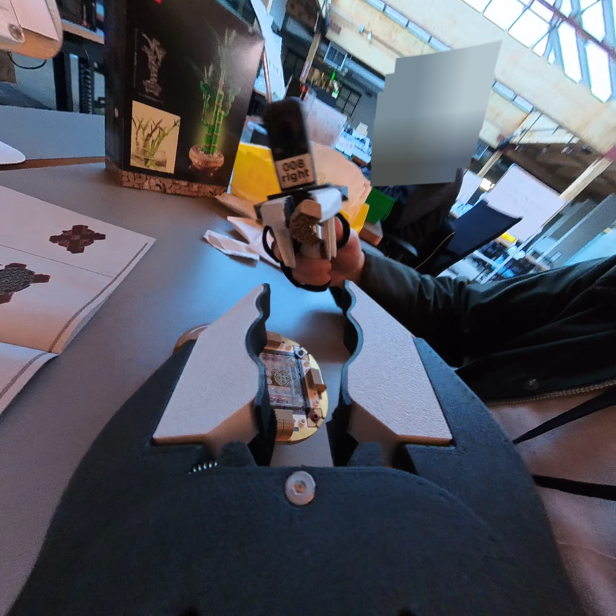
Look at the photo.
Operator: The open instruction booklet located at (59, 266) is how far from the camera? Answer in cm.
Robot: 24.9 cm
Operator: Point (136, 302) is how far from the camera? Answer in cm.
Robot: 26.1 cm
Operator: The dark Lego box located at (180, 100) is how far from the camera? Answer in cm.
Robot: 38.1 cm
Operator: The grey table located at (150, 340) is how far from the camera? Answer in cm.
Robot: 23.7 cm
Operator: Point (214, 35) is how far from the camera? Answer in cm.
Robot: 35.9 cm
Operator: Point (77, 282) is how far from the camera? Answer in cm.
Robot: 24.4 cm
